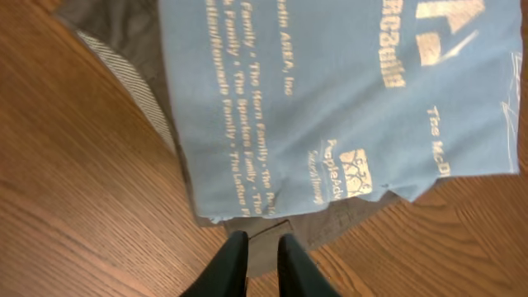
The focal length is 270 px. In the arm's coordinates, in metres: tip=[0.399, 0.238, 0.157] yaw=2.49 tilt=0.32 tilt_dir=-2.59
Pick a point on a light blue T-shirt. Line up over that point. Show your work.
Light blue T-shirt: pixel (346, 99)
Going straight down, the gripper lands at: (250, 187)
Offset right in the image ≈ 0.054 m
Offset up in the image ≈ 0.053 m
Image right, in the arm's axes = (cos(yaw), sin(yaw)) = (cos(2.49), sin(2.49)) = (-0.795, 0.606)
Image up, in the arm's axes = (-sin(yaw), cos(yaw)) = (-0.606, -0.795)
Move = offset right × image right + offset up × image up = 0.054 × (-0.795, 0.606) + 0.053 × (-0.606, -0.795) = (-0.075, -0.009) m
Target = tip + move = (0.399, 0.238) + (-0.075, -0.009) = (0.324, 0.229) m
Distance to move = √((-0.075)² + (-0.009)²) = 0.076 m
Lined up to begin with (within 0.02 m)? 0.076 ≥ 0.02, so no
